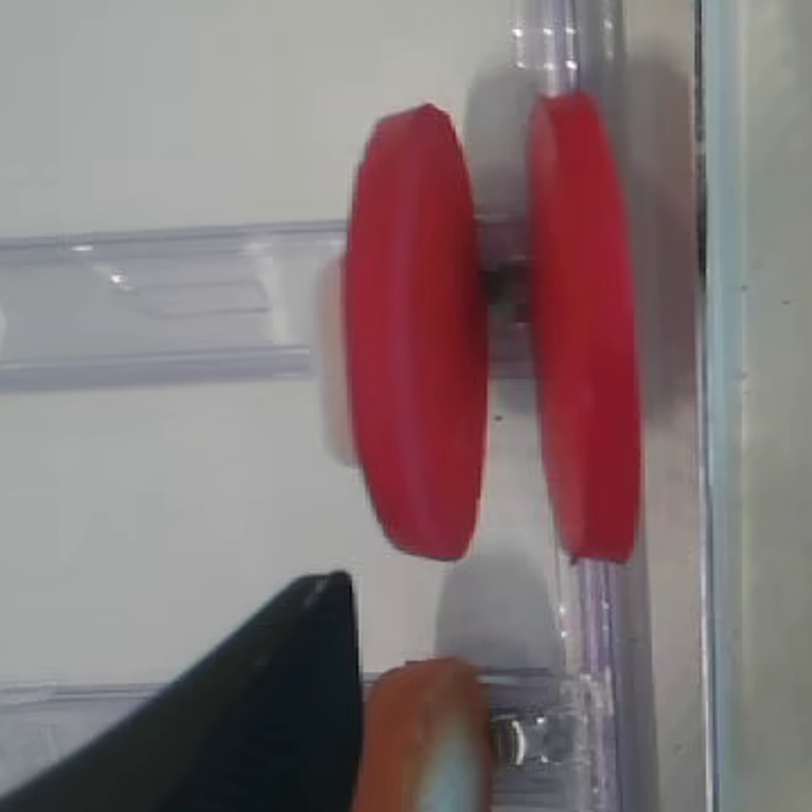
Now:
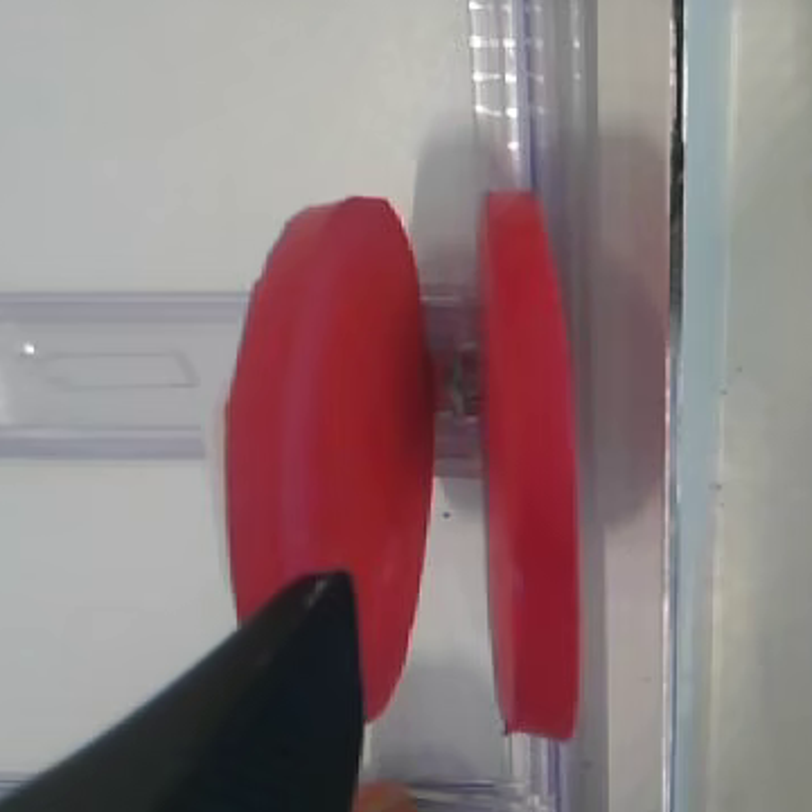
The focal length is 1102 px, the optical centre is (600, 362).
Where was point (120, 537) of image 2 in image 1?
[207, 454]
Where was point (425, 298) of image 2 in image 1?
[477, 216]
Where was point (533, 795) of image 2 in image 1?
[584, 673]
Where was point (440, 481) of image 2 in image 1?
[495, 384]
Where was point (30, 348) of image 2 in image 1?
[120, 282]
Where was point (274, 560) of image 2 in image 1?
[391, 392]
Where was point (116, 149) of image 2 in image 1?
[196, 97]
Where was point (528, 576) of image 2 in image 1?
[603, 398]
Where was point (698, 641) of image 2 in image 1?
[730, 521]
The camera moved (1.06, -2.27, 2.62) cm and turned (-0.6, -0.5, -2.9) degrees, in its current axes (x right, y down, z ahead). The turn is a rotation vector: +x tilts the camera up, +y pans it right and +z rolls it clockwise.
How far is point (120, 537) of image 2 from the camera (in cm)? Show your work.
Same point in image 1: (207, 454)
Lens distortion: small
Corrected for the turn = (207, 454) rotated by (0.6, 0.5, 2.9) degrees = (214, 422)
Parallax in y = 422 - 537 = -115 px
Pixels from centre = 422 - 362 = 60 px
Depth = (focal length * move down - pixels from centre * move ahead) / parallax = (1102 * (-2.27) - 60 * 2.62) / (-115) = (-2501.54 - 157.2) / (-115) = -2658.74 / (-115) = 23.1 cm
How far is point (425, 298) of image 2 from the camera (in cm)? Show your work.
Same point in image 1: (477, 216)
Lens distortion: small
Corrected for the turn = (477, 216) rotated by (0.6, 0.5, 2.9) degrees = (494, 199)
Parallax in y = 199 - 298 = -99 px
Pixels from centre = 199 - 362 = -163 px
Depth = (focal length * move down - pixels from centre * move ahead) / parallax = (1102 * (-2.27) - (-163) * 2.62) / (-99) = (-2501.54 - (-427.06)) / (-99) = -2074.48 / (-99) = 21.0 cm
